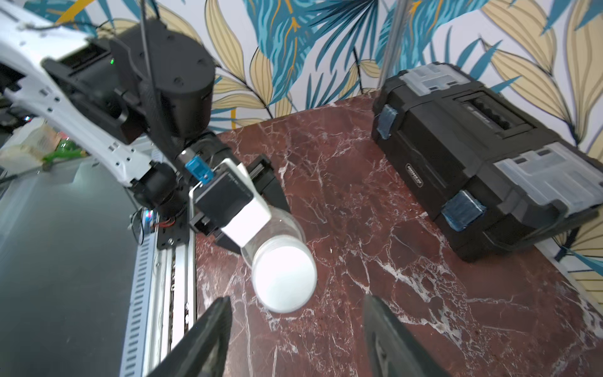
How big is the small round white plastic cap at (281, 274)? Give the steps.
Real size ≈ 3.7 cm
Edges: (252, 284), (315, 263)
Size in the image = √((315 − 252)² + (284 − 263)²) = 66 px
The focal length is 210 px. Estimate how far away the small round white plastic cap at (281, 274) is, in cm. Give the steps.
Distance from the camera = focal length × real size ÷ size in the image = 210 × 3.7 ÷ 66 = 11.8 cm
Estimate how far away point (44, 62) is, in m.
0.21
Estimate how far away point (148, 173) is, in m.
0.44
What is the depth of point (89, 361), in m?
0.39
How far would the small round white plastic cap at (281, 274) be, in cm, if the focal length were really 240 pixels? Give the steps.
Distance from the camera = focal length × real size ÷ size in the image = 240 × 3.7 ÷ 66 = 13.5 cm
